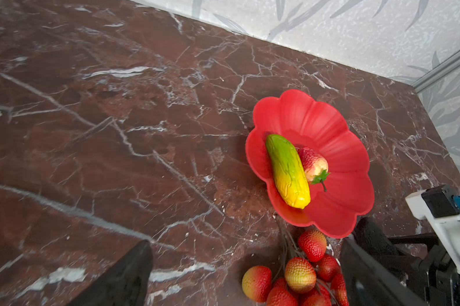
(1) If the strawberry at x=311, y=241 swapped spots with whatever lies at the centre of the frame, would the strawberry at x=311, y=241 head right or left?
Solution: left
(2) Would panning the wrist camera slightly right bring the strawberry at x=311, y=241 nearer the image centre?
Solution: yes
